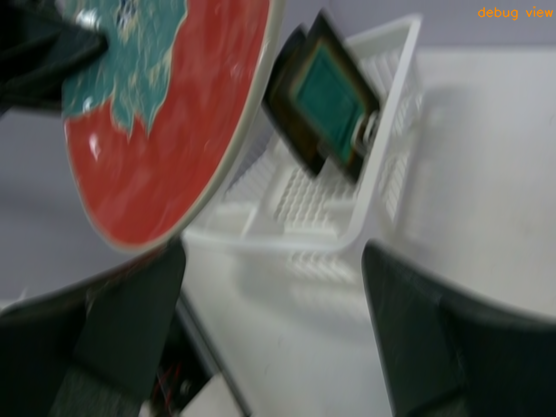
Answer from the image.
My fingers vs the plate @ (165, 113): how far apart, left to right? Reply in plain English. Just about 52 mm to the left.
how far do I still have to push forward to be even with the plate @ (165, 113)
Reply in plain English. 58 mm in the pointing direction.
